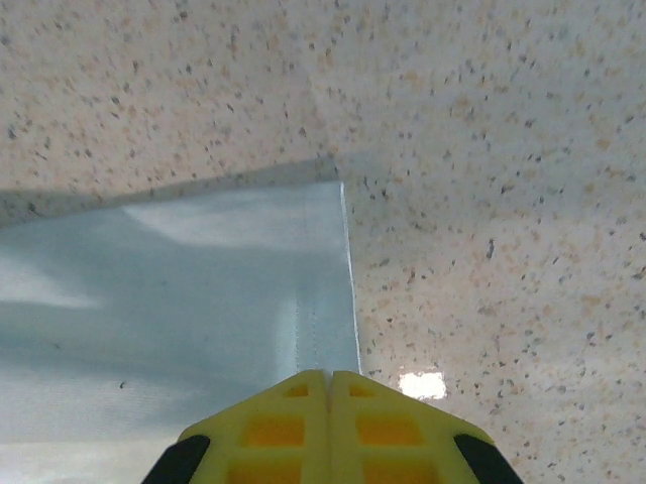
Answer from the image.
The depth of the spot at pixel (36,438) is 6.9 in.
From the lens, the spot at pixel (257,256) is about 6.3 in away.
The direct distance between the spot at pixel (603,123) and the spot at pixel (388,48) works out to 3.4 in.
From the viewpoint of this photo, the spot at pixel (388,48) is 5.9 in away.
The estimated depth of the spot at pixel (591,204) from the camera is 5.9 in.
